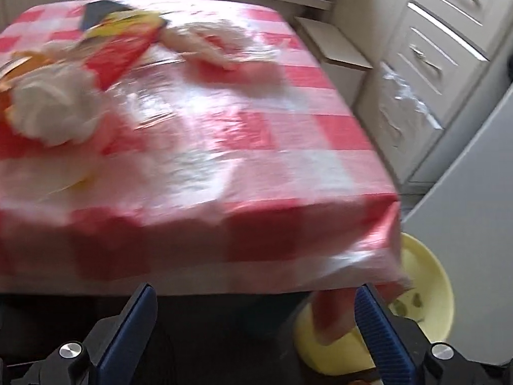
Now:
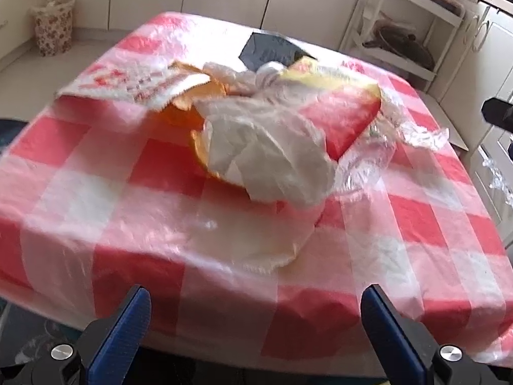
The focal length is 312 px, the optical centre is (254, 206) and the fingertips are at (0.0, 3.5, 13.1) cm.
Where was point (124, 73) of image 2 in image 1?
out of view
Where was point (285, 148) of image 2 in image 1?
[65, 96]
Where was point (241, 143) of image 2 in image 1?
[32, 102]
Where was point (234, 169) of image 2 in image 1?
[31, 125]
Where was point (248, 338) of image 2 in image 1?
[64, 264]
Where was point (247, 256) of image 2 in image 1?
[50, 193]
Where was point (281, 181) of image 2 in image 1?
[62, 124]
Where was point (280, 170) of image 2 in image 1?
[60, 115]
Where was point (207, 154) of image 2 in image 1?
[14, 120]
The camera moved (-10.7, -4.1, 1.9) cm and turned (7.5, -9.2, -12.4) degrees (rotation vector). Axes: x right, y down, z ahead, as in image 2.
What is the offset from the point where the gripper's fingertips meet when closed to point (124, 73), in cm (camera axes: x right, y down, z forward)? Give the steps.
Same point in image 1: out of view, so can't triangulate
Depth by eye: about 25.4 cm
Right of the camera: about -12.0 cm
Down from the camera: about -12.3 cm
From the fingertips = (right, down, depth) - fingertips = (-12.0, -12.3, 25.4) - (0.0, 3.5, 13.1) = (-12.0, -15.8, 12.3) cm
Is that point where the fingertips would close? no
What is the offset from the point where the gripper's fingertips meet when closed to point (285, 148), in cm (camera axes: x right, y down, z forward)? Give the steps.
Same point in image 1: (65, 96)
Lens distortion: too large to triangulate
Depth by eye: about 19.3 cm
Right of the camera = (x - centre x) * depth / focal length = (285 - 254) * 19.3 / 312 = 1.9 cm
Down from the camera = (y - centre y) * depth / focal length = (148 - 206) * 19.3 / 312 = -3.6 cm
From the fingertips = (right, down, depth) - fingertips = (1.9, -3.6, 19.3) - (0.0, 3.5, 13.1) = (1.9, -7.1, 6.2) cm
Is that point where the fingertips would close? no
